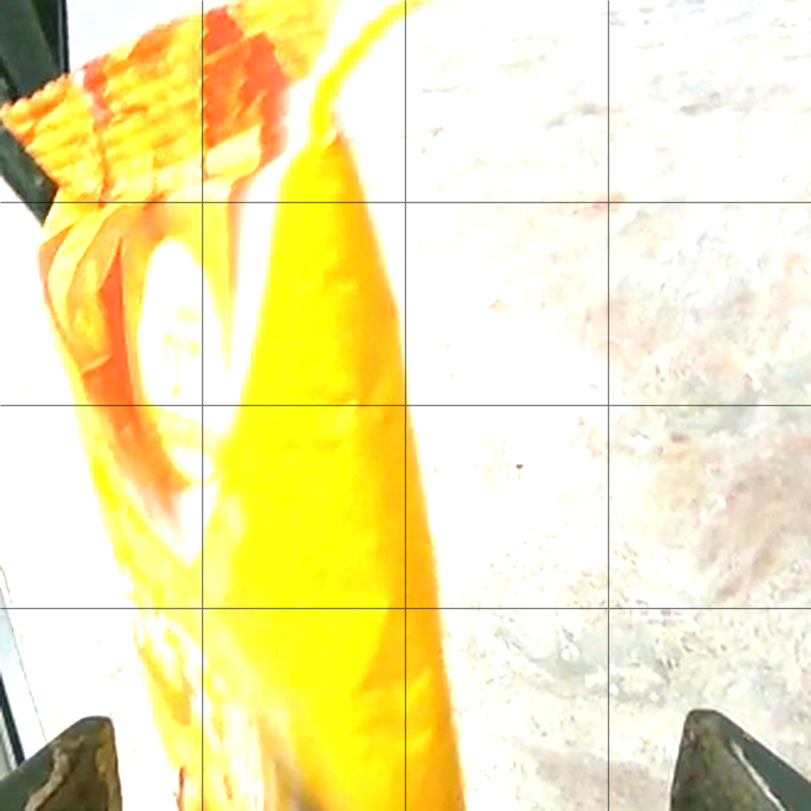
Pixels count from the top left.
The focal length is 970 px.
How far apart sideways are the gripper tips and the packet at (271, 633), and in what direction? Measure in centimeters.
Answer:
left by 1.0 cm
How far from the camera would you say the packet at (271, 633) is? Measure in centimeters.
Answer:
7.7 cm
